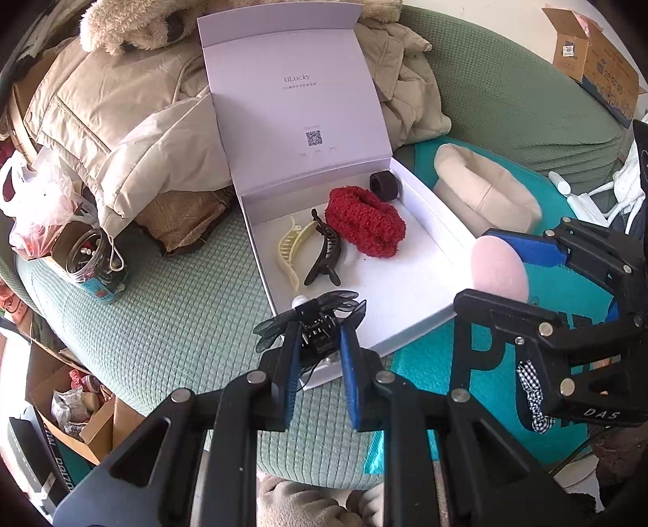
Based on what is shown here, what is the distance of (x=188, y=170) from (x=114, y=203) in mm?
91

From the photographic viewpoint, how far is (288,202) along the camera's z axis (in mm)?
330

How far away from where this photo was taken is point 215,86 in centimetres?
24.0

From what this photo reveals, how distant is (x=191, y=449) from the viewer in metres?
0.052

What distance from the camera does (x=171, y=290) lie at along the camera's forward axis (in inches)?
11.00

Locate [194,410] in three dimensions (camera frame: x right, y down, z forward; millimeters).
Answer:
(-41, 48, 64)

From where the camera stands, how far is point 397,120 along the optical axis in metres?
0.390

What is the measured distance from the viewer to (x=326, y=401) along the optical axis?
0.212m

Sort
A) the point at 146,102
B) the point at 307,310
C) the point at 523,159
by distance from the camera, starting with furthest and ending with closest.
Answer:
the point at 523,159, the point at 146,102, the point at 307,310

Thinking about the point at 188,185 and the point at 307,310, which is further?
the point at 188,185

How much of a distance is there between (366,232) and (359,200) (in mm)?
43

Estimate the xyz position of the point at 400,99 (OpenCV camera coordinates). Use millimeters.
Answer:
(152, -311, 387)

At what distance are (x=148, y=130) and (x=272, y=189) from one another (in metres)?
0.173

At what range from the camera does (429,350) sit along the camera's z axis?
0.232 metres

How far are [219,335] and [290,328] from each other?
0.561ft

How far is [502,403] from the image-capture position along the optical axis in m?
0.188

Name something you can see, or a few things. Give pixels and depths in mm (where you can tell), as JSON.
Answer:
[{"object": "red fluffy scrunchie", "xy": [365, 223], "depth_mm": 268}, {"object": "dark flower-shaped hair clip", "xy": [314, 318], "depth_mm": 126}, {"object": "cream hat", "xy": [486, 195], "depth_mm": 253}, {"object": "plastic bag", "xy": [37, 203]}, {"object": "open white box", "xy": [409, 320]}, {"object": "round pink compact", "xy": [500, 270], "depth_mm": 113}]

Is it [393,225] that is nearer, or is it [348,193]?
[393,225]
